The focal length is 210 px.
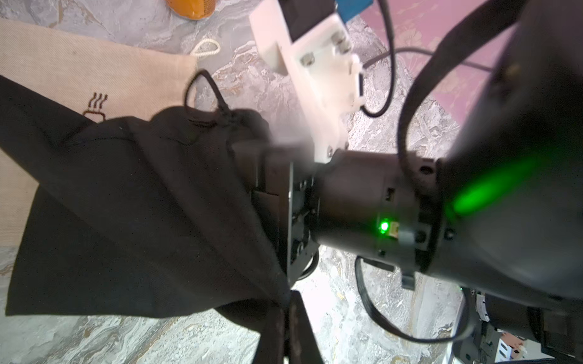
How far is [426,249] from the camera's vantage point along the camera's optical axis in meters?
0.095

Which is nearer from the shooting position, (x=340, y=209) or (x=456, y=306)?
(x=340, y=209)

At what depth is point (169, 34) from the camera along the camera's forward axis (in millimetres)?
264

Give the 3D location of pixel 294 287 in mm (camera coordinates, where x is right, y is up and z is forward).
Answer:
(3, -120, 259)

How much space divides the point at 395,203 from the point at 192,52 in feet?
0.973

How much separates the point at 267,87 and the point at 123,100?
0.563 feet

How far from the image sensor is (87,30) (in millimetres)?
234

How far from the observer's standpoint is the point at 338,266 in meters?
0.284

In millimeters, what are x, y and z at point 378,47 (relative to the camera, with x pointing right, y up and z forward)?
(158, 230, 390)

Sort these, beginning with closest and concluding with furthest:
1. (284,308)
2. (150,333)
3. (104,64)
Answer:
1. (284,308)
2. (150,333)
3. (104,64)

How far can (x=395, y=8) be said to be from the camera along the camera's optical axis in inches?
16.24

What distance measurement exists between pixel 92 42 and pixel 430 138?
1.666ft

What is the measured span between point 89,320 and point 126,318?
0.029 metres

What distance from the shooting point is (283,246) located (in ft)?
0.333

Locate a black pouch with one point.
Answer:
[134, 208]

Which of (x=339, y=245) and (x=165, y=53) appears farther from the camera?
(x=165, y=53)

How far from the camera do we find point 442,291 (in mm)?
334

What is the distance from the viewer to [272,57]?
0.112m
